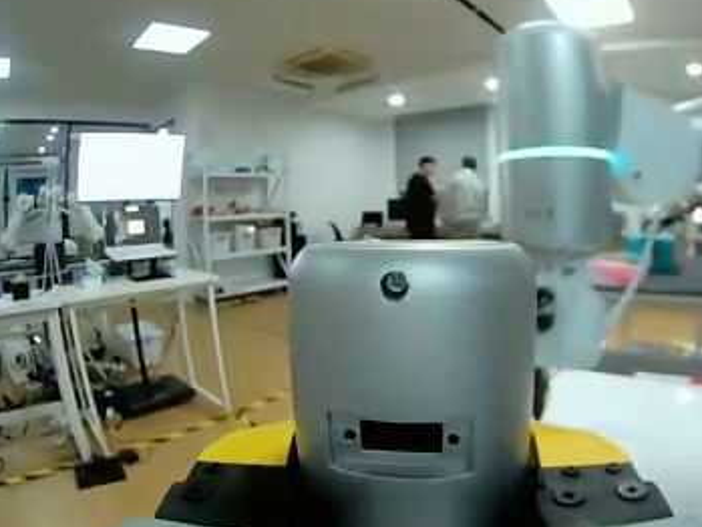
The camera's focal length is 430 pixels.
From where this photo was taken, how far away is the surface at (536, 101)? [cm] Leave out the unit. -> 28
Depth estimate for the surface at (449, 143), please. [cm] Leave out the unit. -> 559
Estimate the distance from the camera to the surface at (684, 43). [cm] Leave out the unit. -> 248
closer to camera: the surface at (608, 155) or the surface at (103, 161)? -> surface at (608, 155)
